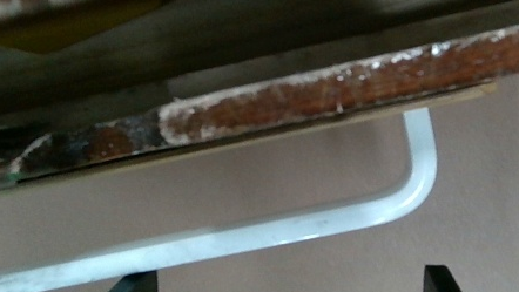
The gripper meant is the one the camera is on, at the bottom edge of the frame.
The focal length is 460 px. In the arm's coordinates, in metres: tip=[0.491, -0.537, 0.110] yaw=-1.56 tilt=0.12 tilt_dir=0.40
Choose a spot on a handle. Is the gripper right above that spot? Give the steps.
Handle: at (244, 236)
Spot straight below the gripper: (311, 221)
Offset right in the image: about -0.010 m
Offset up in the image: about 0.026 m (as if seen from straight overhead; perspective puts the point's pixel below the landing spot)
Image right, in the arm's axes = (cos(yaw), sin(yaw)) = (cos(-1.56), sin(-1.56)) = (0.011, -1.000)
Image up, in the arm's axes = (-sin(yaw), cos(yaw)) = (1.000, 0.011)
Move = offset right * image right + offset up * image up = -0.010 * (0.011, -1.000) + 0.026 * (1.000, 0.011) = (0.026, 0.010) m
New position = tip + move = (0.491, -0.537) + (0.026, 0.010) = (0.517, -0.527) m
Distance to move = sqrt(0.026^2 + 0.010^2) = 0.028 m
Lined up (within 0.02 m)? 0.028 >= 0.02, so no
